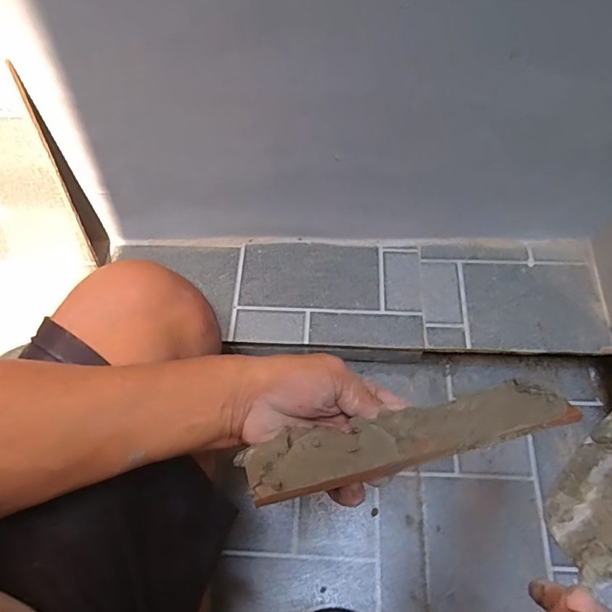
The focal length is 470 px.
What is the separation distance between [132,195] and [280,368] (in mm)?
378

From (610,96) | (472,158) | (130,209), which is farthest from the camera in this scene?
(130,209)

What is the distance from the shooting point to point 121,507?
365mm

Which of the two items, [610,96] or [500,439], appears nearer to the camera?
[500,439]

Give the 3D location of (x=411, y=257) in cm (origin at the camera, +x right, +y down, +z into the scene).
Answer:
(15.3, -7.1, 67.8)

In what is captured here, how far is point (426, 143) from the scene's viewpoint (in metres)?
0.554

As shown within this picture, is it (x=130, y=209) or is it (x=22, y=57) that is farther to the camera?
(x=130, y=209)

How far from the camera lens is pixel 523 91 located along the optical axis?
1.612 ft

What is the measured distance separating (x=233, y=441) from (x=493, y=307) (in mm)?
434

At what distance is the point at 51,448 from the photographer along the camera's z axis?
1.013ft

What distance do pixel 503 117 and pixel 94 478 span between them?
527 millimetres

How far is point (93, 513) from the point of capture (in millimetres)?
356

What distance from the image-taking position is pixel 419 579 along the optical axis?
0.559 meters

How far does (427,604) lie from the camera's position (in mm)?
548

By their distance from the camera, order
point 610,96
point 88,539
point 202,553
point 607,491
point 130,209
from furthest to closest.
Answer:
point 130,209
point 610,96
point 202,553
point 88,539
point 607,491

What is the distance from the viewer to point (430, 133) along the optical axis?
54.1 centimetres

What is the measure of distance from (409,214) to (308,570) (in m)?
0.475

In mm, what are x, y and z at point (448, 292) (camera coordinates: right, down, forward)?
(198, -19, 649)

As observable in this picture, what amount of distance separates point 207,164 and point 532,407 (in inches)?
17.04

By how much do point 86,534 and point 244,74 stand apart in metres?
0.423

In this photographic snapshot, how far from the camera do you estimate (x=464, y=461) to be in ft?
2.015

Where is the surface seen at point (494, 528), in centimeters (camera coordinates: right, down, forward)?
(23.0, 27.2, 57.0)

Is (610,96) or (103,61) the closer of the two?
(103,61)
